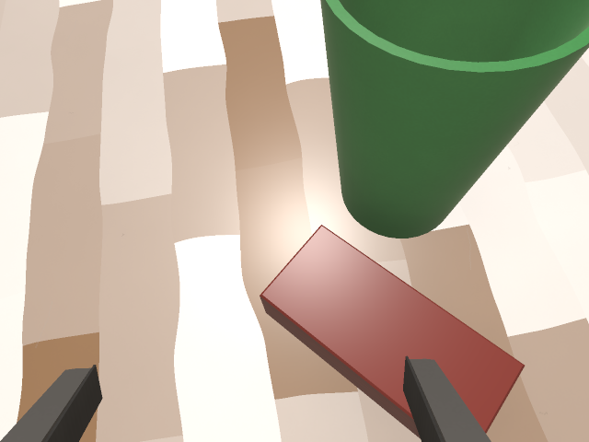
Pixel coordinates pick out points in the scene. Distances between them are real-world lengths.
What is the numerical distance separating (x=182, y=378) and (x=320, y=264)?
2.82 inches

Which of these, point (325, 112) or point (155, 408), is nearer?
point (155, 408)

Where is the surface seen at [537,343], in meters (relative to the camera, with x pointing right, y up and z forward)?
(0.096, -0.049, 0.176)

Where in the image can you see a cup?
[435,105]

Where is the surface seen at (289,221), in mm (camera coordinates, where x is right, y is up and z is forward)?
(-2, 0, 207)

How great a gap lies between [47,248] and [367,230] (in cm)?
14.9

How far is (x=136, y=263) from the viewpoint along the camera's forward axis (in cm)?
20.1

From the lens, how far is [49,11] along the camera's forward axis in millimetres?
285

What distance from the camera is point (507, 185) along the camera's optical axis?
21.0 cm

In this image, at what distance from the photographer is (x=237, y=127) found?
23.4 centimetres

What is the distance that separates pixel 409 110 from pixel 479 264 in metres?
0.104

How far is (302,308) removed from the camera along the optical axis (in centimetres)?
16.2

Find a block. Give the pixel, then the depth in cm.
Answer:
(383, 329), 15.7 cm

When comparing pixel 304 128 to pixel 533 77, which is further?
pixel 304 128

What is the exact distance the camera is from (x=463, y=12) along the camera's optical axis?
0.158 metres

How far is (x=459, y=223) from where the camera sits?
0.663ft

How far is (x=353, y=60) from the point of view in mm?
114

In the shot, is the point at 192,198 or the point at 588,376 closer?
the point at 588,376

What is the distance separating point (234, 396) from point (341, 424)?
0.042 meters
